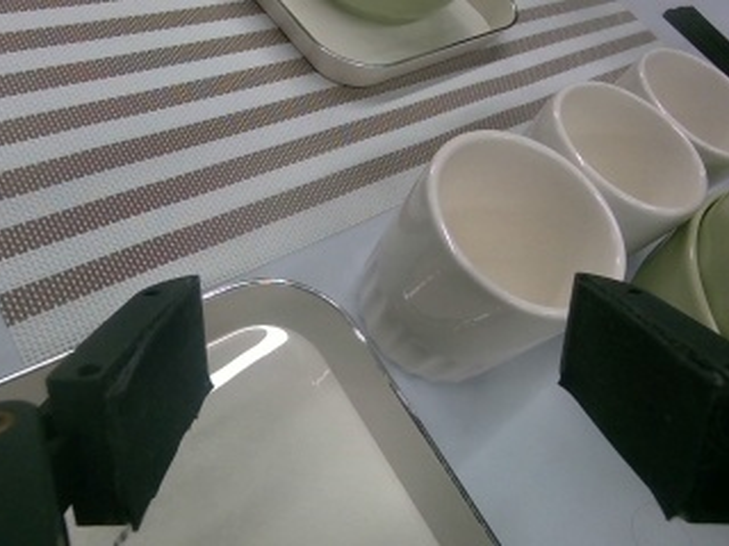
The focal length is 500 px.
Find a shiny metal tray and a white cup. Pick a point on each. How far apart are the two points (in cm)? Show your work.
Shiny metal tray: at (463, 26), depth ≈ 29.8 cm
White cup: at (502, 226), depth ≈ 17.6 cm
Difference across the image ≈ 13.4 cm
Depth difference = 29.8 − 17.6 = 12.2 cm
Distance = √(difference across the image² + depth difference²) = √(13.4² + 12.2²) = 18.1 cm
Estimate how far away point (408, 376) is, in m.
0.18
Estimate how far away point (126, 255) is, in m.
0.17
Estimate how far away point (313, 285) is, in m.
0.19
